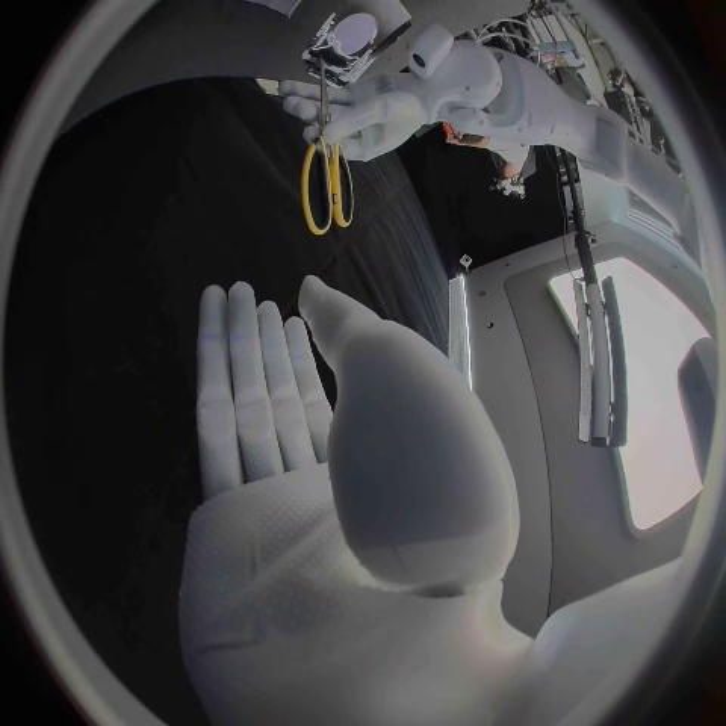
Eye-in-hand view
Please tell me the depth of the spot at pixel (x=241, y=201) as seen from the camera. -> 0.440 meters
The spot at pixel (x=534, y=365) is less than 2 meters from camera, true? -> Yes
